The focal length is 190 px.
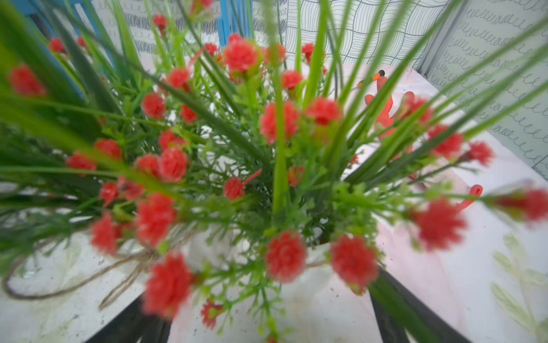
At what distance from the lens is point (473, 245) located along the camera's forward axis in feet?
0.64

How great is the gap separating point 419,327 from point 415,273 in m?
0.15

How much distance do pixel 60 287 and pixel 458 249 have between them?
0.36 meters

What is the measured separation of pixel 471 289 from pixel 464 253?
0.109 ft

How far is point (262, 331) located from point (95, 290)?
0.14 meters

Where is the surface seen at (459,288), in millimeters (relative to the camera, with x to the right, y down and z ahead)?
(166, 98, 168)

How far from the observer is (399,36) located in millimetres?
498

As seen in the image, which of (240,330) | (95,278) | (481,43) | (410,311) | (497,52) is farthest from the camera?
(481,43)

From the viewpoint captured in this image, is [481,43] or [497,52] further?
[481,43]

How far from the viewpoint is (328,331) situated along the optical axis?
14.3cm

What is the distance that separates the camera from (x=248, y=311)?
147 millimetres

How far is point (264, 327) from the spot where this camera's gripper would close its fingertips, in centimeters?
7.8

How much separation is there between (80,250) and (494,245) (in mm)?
406

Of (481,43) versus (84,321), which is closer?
(84,321)

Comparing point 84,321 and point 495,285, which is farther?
point 495,285

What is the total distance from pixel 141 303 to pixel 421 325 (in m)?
0.10

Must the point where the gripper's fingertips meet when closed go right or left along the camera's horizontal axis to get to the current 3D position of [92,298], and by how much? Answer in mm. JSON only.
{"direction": "left", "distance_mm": 145}

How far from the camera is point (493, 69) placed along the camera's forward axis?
1.249 ft

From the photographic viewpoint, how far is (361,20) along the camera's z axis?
0.48 metres

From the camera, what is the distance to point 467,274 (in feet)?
0.58

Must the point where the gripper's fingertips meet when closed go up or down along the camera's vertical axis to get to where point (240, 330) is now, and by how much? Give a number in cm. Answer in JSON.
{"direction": "down", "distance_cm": 6.3}

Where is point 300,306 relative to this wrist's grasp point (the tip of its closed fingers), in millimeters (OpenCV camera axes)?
(23, 52, 57)

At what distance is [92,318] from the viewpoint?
0.480ft

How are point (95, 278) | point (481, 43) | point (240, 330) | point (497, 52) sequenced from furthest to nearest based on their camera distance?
point (481, 43), point (497, 52), point (95, 278), point (240, 330)

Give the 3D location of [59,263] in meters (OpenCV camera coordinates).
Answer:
(-0.190, 0.080, 0.172)

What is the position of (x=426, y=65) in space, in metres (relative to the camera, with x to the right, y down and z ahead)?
(0.422, -0.260, 0.520)

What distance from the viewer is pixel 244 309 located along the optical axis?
0.15 metres
